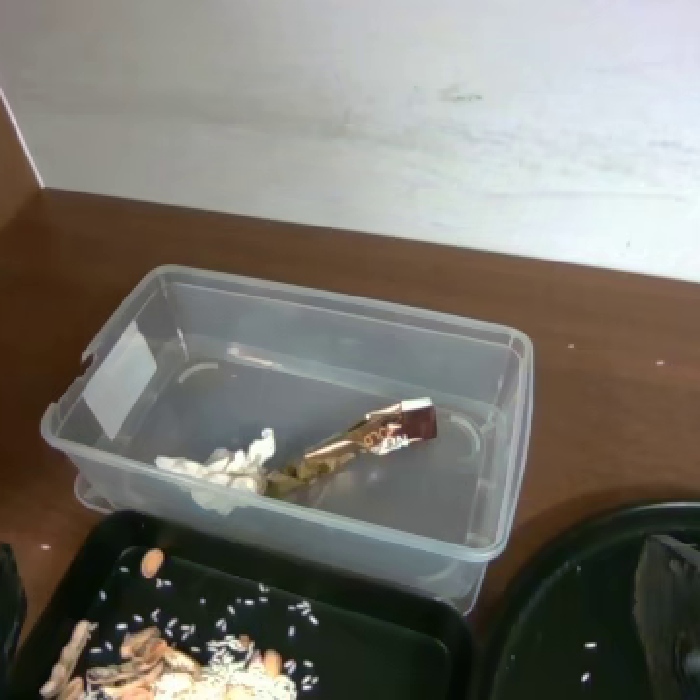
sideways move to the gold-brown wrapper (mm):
right 49
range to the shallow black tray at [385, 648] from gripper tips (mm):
363
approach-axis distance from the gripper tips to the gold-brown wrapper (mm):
352
